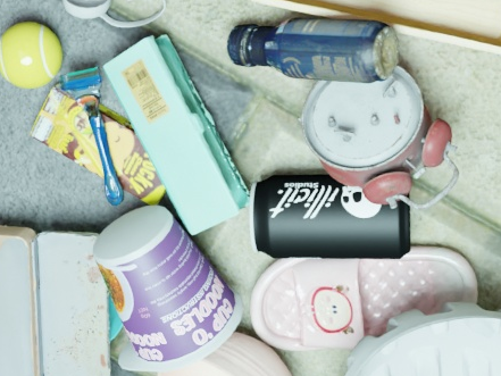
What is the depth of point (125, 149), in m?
1.034
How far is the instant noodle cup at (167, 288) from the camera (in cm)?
100.1
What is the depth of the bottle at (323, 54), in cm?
94.2
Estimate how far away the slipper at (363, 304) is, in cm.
101.3
